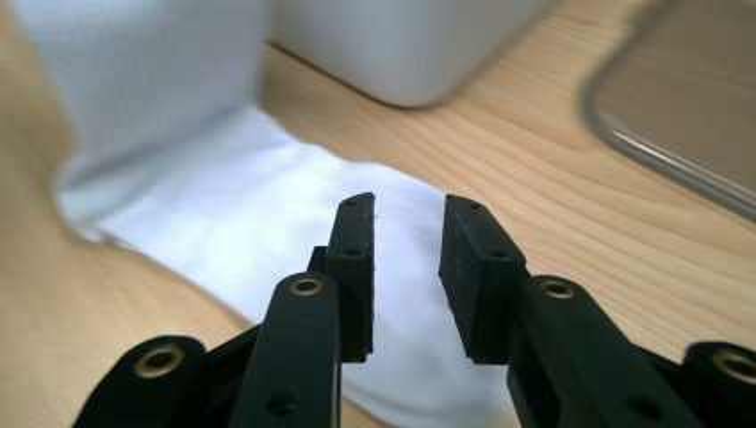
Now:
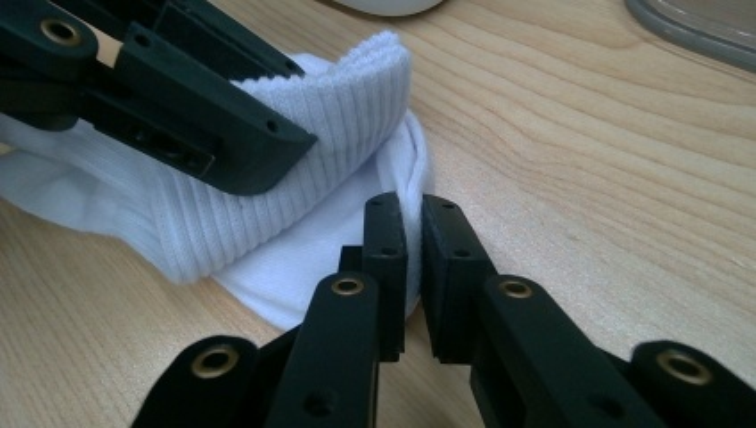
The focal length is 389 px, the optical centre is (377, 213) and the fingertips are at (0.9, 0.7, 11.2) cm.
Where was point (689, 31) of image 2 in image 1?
[622, 141]
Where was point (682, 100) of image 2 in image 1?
[619, 195]
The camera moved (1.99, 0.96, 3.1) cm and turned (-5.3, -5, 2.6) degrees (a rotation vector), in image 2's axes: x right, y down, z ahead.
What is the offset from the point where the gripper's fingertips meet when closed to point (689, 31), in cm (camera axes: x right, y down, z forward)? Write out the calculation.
In image 1: (622, 141)
Lens distortion: small
Corrected for the turn = (622, 141) rotated by (5.3, 5, -2.6) degrees = (674, 84)
Parallax in y = 84 - 31 = 53 px
Pixels from centre = 84 - 213 = -129 px
Depth = (focal length * move down - pixels from centre * move ahead) / parallax = (389 * 0.96 - (-129) * 3.1) / 53 = (373.44 - (-399.9)) / 53 = 773.34 / 53 = 14.6 cm
Right of the camera = (x - centre x) * depth / focal length = (689 - 377) * 14.6 / 389 = 11.7 cm
Down from the camera = (y - centre y) * depth / focal length = (31 - 213) * 14.6 / 389 = -6.8 cm
From the fingertips = (right, down, depth) - fingertips = (11.7, -6.8, 14.6) - (0.9, 0.7, 11.2) = (10.8, -7.5, 3.4) cm
Between the fingers? no
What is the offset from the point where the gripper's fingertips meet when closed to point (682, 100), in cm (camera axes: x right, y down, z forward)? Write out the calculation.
In image 1: (619, 195)
Lens distortion: small
Corrected for the turn = (619, 195) rotated by (5.3, 5, -2.6) degrees = (670, 144)
Parallax in y = 144 - 100 = 44 px
Pixels from centre = 144 - 213 = -69 px
Depth = (focal length * move down - pixels from centre * move ahead) / parallax = (389 * 0.96 - (-69) * 3.1) / 44 = (373.44 - (-213.9)) / 44 = 587.34 / 44 = 13.3 cm
Right of the camera = (x - centre x) * depth / focal length = (682 - 377) * 13.3 / 389 = 10.4 cm
Down from the camera = (y - centre y) * depth / focal length = (100 - 213) * 13.3 / 389 = -3.9 cm
From the fingertips = (right, down, depth) - fingertips = (10.4, -3.9, 13.3) - (0.9, 0.7, 11.2) = (9.5, -4.6, 2.1) cm
Between the fingers? no
